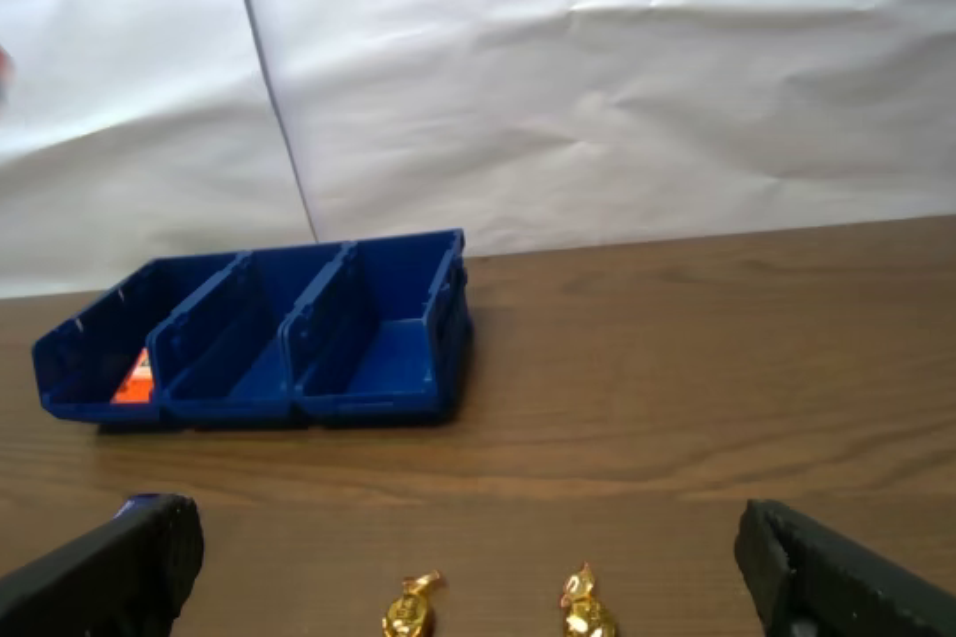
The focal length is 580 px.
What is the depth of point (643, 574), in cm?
27.5
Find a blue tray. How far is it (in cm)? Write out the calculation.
Position in the image: (310, 333)
Endpoints: (34, 365), (469, 323)
Apparent size = √((469 − 34)² + (365 − 323)²) = 437 px
Real size ≈ 31.0 cm
Distance = focal length × real size / apparent size = 580 × 31.0 / 437 = 41.1 cm
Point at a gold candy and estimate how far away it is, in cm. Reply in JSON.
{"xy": [586, 609], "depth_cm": 25.6}
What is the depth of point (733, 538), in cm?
28.4
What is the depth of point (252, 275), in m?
0.494
